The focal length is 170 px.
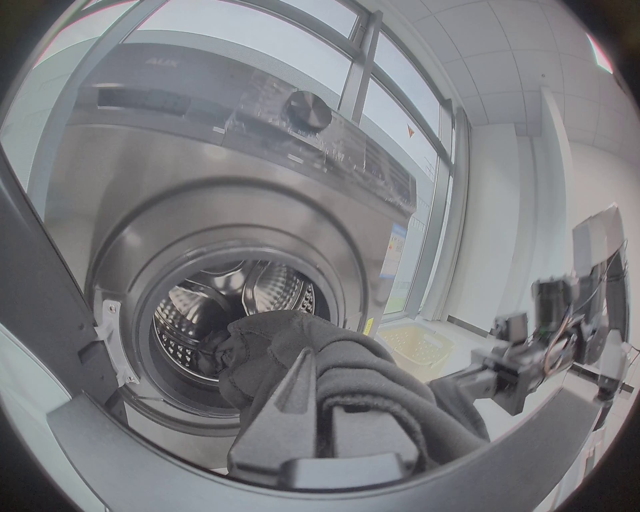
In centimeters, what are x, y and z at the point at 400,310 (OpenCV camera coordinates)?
(93.9, 63.8, 182.1)

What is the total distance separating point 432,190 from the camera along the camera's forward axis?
1671 mm

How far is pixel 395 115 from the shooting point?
1128 mm

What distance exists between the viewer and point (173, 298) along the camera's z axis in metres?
0.378

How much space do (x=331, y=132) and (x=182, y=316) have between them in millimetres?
564

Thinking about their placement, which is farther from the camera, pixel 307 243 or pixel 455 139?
pixel 455 139

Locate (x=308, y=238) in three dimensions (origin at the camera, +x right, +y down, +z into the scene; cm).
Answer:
(-1.4, -2.2, 23.1)

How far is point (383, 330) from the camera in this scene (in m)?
0.675

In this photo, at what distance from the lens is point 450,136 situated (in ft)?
5.272

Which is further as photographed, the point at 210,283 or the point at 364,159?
the point at 210,283

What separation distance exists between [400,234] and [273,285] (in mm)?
399

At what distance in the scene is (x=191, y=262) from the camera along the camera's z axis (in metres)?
0.155

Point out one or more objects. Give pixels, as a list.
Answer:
- cloth (359, 373)

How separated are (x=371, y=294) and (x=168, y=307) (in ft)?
1.715

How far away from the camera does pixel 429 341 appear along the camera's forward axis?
708mm

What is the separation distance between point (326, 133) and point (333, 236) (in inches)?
5.53

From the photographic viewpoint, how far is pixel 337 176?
21.9 cm

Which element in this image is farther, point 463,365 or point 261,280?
point 463,365
